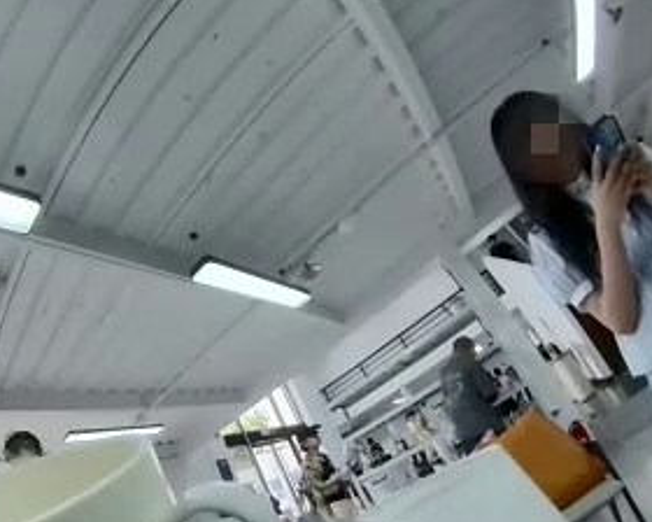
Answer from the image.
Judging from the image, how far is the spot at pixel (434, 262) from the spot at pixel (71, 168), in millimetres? They're about 3577 millimetres apart.
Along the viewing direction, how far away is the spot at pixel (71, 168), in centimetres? The spot at pixel (71, 168) sits about 160.2 centimetres away.
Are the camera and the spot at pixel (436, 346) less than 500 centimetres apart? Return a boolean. True
